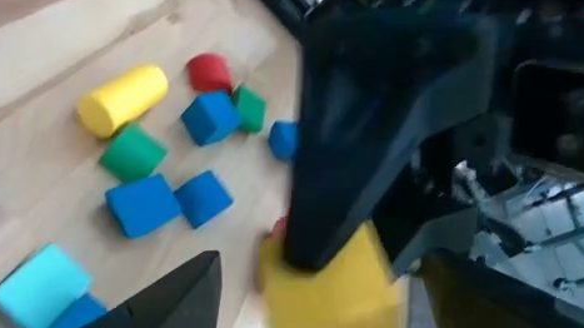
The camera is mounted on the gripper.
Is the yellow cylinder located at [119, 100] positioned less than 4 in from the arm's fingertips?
No
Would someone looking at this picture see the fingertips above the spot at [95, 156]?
No
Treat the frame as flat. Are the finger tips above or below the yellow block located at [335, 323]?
Above
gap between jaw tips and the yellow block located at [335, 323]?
About 19 mm
